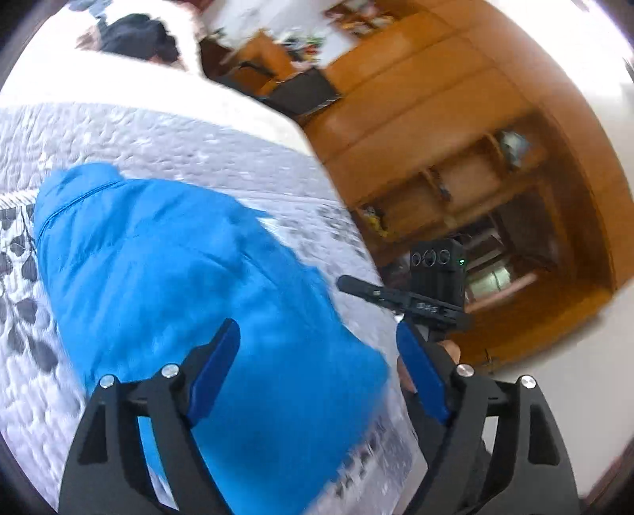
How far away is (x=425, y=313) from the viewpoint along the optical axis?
26.9cm

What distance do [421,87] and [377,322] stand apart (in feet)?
5.233

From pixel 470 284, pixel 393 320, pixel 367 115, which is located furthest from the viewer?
pixel 470 284

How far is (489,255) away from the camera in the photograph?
304.3cm

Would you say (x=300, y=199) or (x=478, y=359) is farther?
(x=478, y=359)

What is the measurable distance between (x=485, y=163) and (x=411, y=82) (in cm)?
75.3

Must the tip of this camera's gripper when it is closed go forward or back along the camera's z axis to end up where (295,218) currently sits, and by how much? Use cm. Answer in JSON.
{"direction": "forward", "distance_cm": 26.9}

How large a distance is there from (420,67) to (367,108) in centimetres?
52.7

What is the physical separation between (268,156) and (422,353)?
1.399 ft

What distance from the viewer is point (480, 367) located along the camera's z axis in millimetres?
1079

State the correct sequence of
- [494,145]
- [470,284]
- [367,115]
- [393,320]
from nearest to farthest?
[393,320], [494,145], [367,115], [470,284]

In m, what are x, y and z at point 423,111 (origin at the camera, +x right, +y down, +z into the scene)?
(0.673, -0.957, 1.259)

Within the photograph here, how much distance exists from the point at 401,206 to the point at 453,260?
153.7 cm

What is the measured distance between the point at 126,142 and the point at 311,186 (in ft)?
1.283

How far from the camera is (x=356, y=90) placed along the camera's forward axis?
144.2 cm

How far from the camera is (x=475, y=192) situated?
141.6cm

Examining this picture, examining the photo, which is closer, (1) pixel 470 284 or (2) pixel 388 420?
(2) pixel 388 420

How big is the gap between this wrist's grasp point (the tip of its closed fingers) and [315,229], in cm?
32.2

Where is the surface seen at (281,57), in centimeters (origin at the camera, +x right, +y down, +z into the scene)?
(-36.7, -193.7, 170.7)

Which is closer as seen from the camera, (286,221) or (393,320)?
(286,221)

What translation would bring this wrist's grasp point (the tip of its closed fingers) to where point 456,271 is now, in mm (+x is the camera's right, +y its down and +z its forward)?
(185, -20, 162)

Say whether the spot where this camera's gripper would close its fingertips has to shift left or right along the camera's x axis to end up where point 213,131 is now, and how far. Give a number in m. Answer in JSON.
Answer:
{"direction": "left", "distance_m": 0.166}

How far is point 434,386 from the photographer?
75mm

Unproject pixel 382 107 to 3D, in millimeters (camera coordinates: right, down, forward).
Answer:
(425, -1032, 1384)

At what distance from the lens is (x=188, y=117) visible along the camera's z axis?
28.0 cm

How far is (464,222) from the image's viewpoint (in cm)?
170.2

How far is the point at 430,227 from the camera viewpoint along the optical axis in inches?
71.59
